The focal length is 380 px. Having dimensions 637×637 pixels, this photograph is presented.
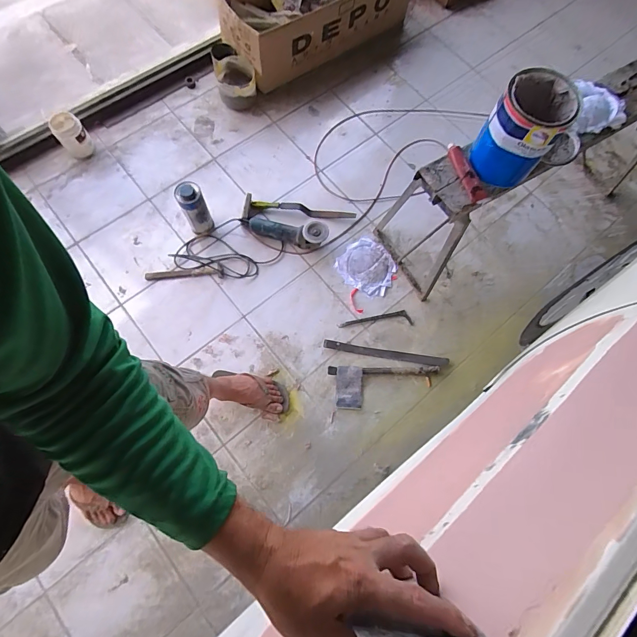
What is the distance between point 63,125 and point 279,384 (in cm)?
135.8

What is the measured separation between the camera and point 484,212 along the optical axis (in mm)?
1583

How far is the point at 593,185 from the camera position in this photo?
1.654 meters

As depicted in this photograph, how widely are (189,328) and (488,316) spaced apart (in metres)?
1.085

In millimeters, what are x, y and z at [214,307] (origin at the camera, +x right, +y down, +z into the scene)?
(-379, -39, 1384)

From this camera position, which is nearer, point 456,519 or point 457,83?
point 456,519

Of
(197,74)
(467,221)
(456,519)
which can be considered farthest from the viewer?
(197,74)

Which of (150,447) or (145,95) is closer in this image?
(150,447)

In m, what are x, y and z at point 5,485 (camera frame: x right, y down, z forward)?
(-0.324, 0.173, 0.394)

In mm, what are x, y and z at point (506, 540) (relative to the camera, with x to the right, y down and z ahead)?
(206, 242, 415)

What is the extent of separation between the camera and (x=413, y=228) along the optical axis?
60.90 inches

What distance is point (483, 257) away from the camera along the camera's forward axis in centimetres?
149.1

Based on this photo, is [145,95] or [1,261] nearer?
[1,261]

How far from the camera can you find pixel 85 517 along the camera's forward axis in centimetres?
111.6

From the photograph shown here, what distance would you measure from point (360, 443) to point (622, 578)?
3.203 feet

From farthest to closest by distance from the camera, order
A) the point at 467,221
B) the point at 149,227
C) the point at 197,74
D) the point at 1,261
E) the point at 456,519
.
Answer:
the point at 197,74
the point at 149,227
the point at 467,221
the point at 456,519
the point at 1,261

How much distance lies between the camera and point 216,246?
1.482 meters

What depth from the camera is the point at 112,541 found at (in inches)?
44.04

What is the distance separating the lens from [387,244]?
1489 mm

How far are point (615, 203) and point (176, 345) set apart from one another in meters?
1.884

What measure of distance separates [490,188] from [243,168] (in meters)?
1.024

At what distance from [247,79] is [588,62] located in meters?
1.828

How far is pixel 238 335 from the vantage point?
1346 millimetres
